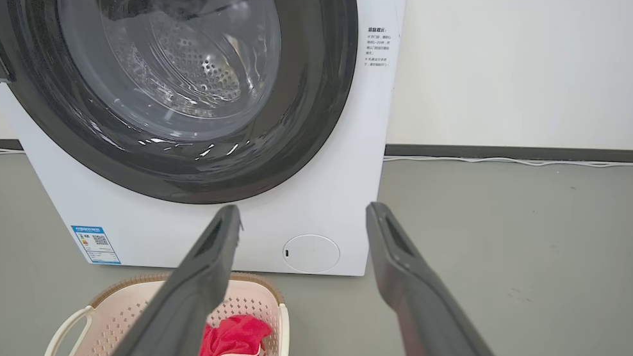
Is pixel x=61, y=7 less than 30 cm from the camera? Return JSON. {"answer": false}
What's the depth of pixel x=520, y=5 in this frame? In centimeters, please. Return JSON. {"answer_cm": 76.5}
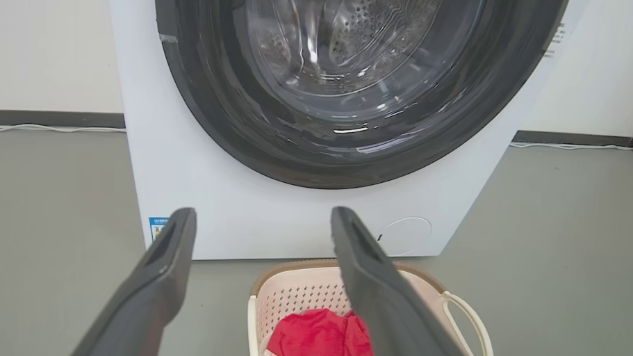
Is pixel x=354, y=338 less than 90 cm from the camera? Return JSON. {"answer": true}
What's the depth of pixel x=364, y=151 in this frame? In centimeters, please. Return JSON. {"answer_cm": 52.1}
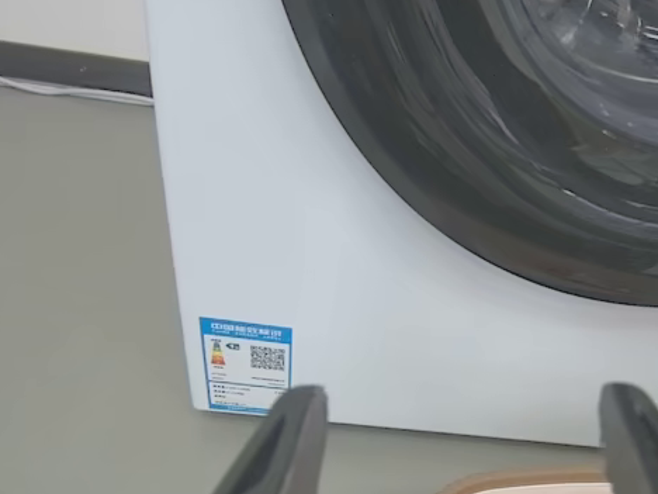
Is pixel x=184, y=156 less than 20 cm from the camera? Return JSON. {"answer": false}
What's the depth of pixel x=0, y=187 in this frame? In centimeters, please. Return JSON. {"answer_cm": 87.3}
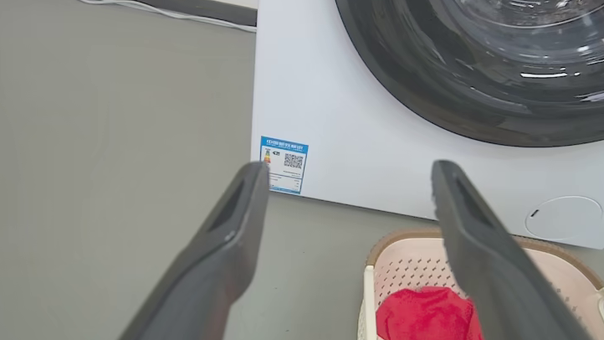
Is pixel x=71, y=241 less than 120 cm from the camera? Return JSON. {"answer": true}
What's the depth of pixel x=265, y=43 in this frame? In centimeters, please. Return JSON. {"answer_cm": 47.0}
